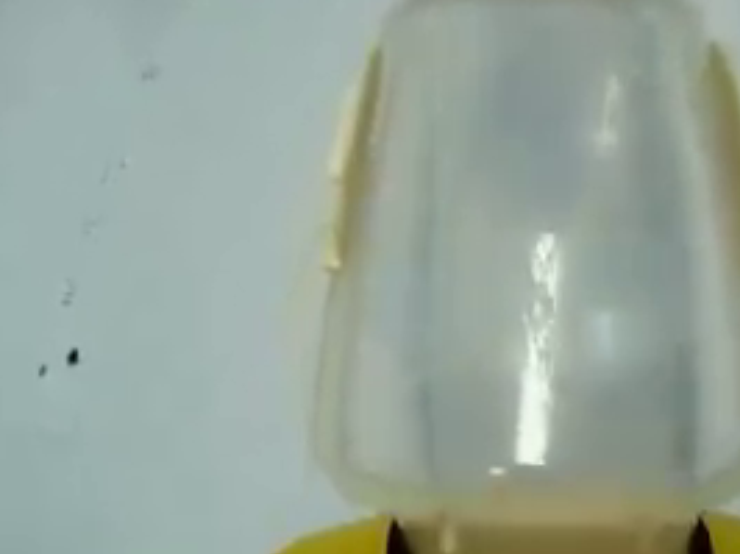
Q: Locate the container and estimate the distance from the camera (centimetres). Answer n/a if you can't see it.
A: (546, 274), 20cm
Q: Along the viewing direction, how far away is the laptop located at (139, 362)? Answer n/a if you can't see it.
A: n/a
